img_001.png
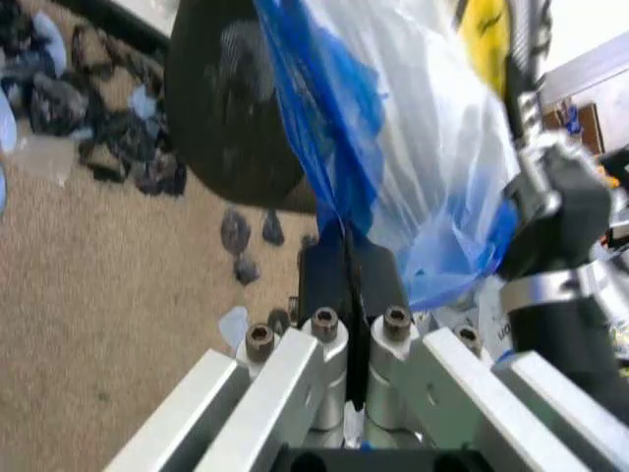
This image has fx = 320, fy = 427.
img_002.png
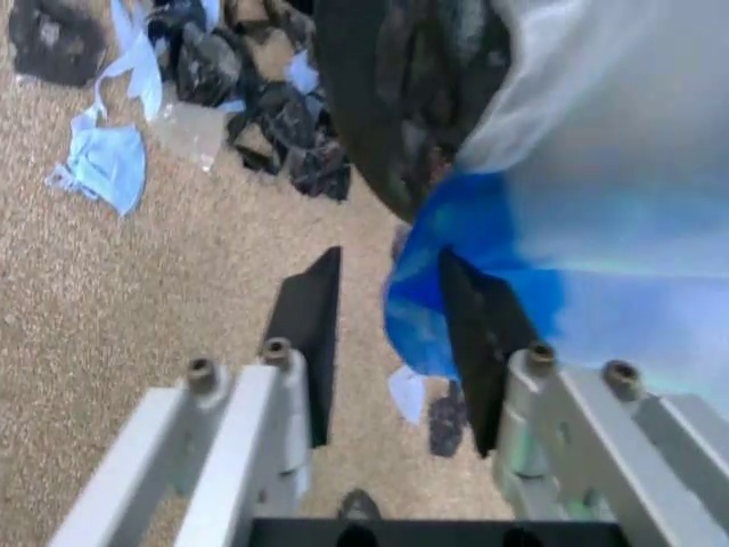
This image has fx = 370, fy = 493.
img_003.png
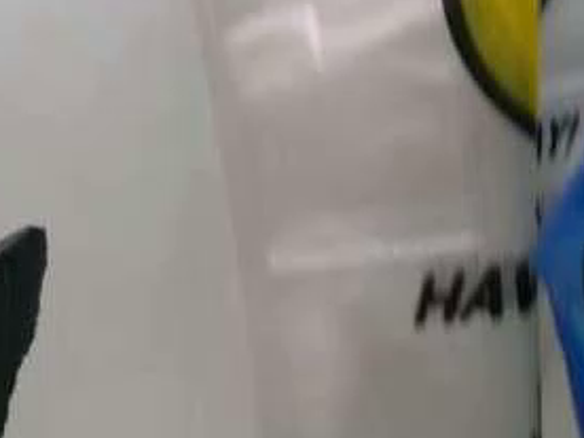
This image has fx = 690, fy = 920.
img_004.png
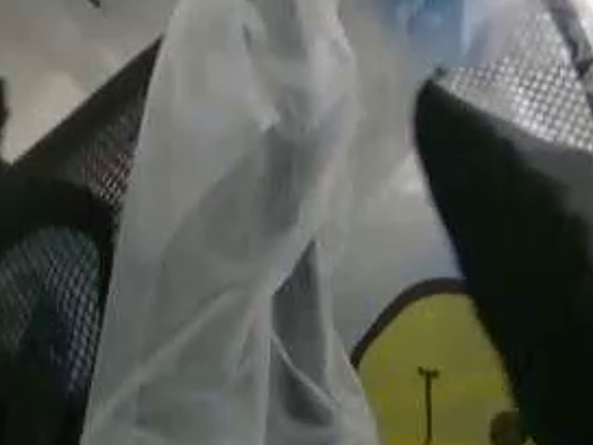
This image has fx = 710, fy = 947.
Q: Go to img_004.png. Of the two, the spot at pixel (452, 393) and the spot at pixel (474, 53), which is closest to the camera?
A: The spot at pixel (474, 53), by the look of it.
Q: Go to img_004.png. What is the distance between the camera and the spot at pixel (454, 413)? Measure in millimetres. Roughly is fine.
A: The depth is 329 millimeters.
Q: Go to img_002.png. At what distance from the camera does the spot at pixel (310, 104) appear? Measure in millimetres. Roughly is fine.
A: Maybe 424 millimeters.
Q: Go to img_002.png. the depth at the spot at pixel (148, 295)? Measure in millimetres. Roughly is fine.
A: About 310 millimeters from the camera.
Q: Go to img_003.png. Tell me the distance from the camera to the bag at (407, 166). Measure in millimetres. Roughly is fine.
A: Approximately 245 millimeters.
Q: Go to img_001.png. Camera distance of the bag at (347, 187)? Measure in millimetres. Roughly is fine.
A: Looks like 128 millimeters.
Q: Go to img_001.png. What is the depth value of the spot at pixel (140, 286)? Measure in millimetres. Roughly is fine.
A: Its depth is about 456 millimeters.
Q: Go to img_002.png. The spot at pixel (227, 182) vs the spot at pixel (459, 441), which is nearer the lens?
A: Closer: the spot at pixel (227, 182)
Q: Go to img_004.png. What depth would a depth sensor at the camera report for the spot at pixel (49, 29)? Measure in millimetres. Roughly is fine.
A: Depth: 417 millimeters.
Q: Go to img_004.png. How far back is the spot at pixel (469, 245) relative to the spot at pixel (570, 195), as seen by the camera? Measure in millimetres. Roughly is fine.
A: by 20 millimeters
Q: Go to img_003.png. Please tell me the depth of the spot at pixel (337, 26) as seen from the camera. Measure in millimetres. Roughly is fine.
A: Approximately 243 millimeters.
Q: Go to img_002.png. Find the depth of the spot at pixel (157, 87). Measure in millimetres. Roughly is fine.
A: Roughly 322 millimeters from the viewpoint.
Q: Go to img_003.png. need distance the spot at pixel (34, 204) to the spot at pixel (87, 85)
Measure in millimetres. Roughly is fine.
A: 40 millimeters or so.
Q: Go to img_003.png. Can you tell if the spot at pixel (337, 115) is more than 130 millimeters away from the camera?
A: Yes
